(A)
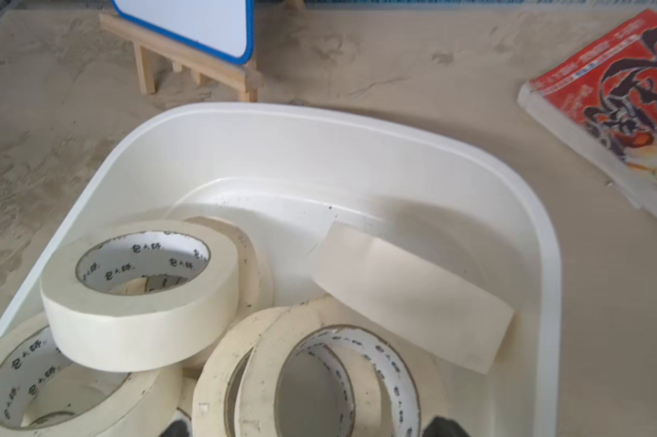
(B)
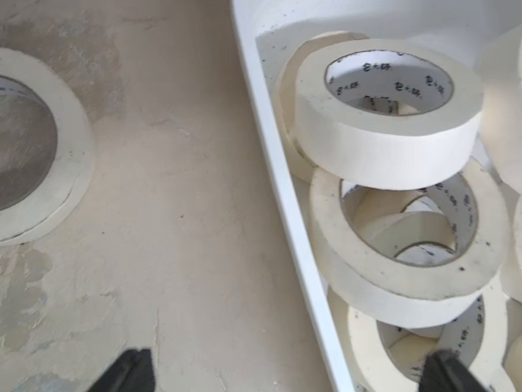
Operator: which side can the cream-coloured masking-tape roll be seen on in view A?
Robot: Right.
